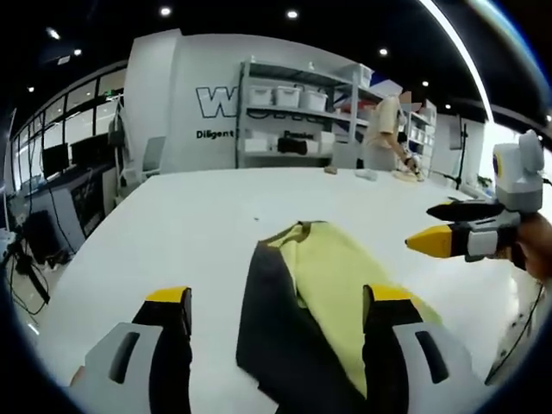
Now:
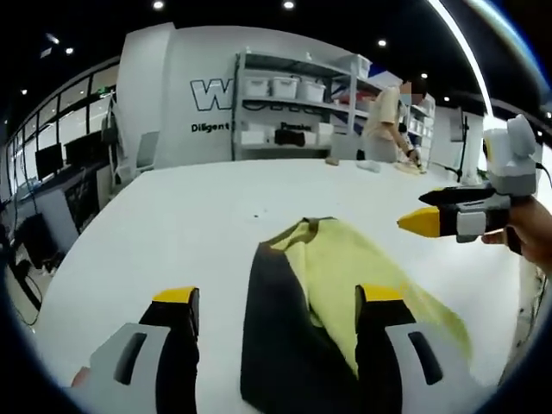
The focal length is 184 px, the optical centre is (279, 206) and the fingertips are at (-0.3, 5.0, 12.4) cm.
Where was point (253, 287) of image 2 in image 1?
[251, 278]
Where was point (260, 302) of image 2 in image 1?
[257, 295]
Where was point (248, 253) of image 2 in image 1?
[248, 251]
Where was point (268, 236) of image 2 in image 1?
[267, 236]
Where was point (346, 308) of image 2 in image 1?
[335, 303]
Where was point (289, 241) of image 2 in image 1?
[283, 240]
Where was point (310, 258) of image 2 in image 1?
[301, 255]
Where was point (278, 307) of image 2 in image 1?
[272, 301]
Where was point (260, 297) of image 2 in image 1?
[256, 291]
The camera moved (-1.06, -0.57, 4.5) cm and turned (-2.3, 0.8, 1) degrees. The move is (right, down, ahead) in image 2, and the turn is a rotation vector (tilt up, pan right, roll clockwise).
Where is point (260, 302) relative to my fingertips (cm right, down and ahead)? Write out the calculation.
Same point in image 1: (257, 295)
Lens distortion: too large to triangulate
Depth ~ 19.5 cm
Right of the camera ~ -2.2 cm
Down from the camera ~ 11.2 cm
From the fingertips = (right, down, depth) - fingertips = (-2.2, 11.2, 19.5) - (-0.3, 5.0, 12.4) = (-1.9, 6.2, 7.1) cm
Between the fingers? no
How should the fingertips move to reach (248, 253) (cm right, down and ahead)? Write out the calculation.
Same point in image 1: (248, 251)
Lens distortion: small
Corrected for the turn = (248, 251) rotated by (2.3, -0.8, -1) degrees = (246, 244)
Parallax in y = 244 - 253 = -9 px, too small to triangulate
Depth ~ 29.0 cm
Right of the camera = (x - centre x) * depth / focal length = (248 - 279) * 29.0 / 184 = -4.9 cm
Down from the camera = (y - centre y) * depth / focal length = (253 - 206) * 29.0 / 184 = 7.4 cm
From the fingertips = (right, down, depth) - fingertips = (-4.9, 7.4, 29.0) - (-0.3, 5.0, 12.4) = (-4.6, 2.4, 16.6) cm
Between the fingers? no
